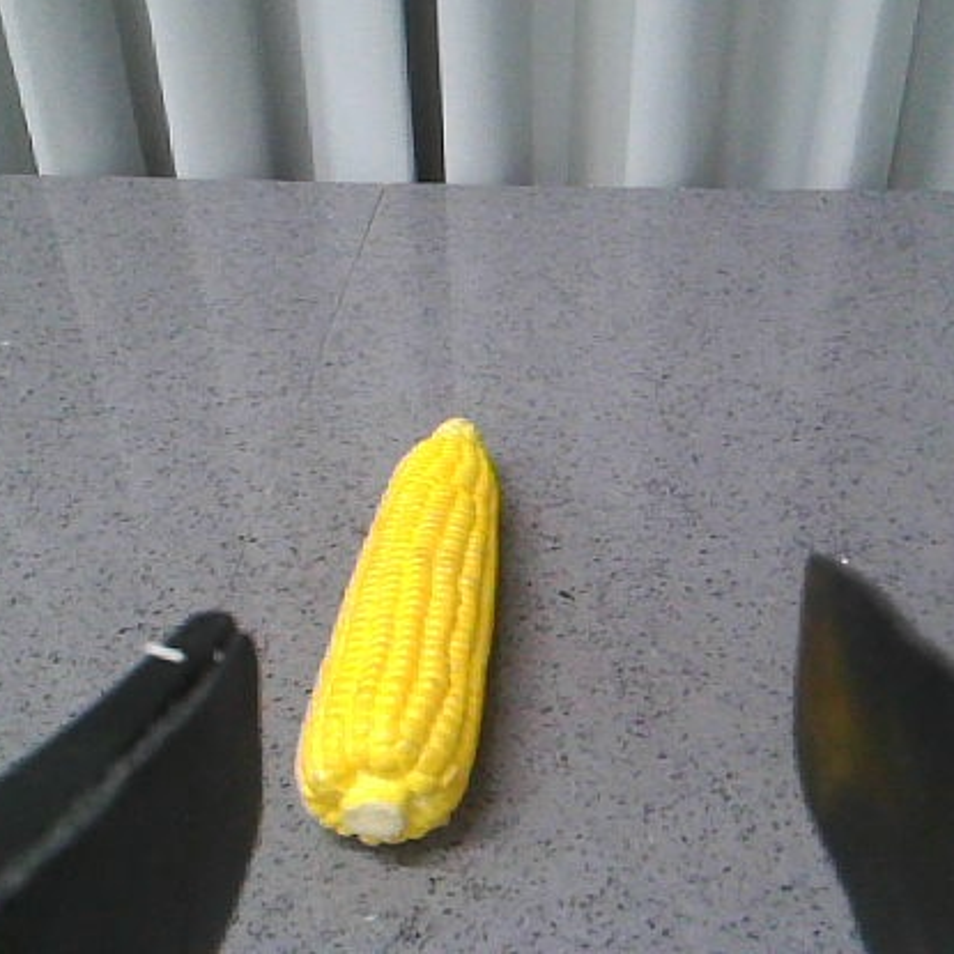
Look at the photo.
* **end effector line-up move for the corn at x=389, y=736 (meters; use signs: + is right and down):** (-0.04, 0.13)
* **TCP approach distance the corn at x=389, y=736 (meters):** 0.15
